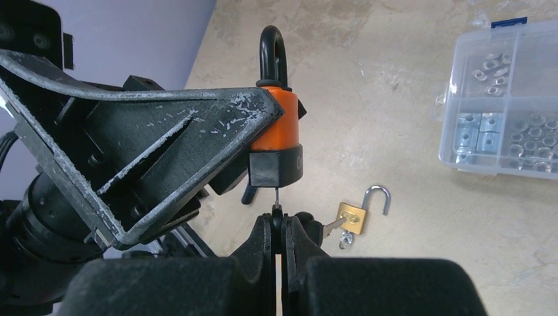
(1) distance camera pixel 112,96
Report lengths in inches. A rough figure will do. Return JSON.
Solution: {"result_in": 5}
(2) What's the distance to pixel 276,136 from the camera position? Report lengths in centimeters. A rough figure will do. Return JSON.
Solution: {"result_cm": 12}
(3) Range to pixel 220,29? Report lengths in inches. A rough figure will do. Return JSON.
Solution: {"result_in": 24}
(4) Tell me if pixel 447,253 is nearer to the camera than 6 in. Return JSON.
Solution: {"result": false}
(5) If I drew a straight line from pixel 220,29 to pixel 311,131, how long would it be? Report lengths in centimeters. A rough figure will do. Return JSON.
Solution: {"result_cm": 35}
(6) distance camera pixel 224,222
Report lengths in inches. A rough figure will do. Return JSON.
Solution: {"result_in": 21}
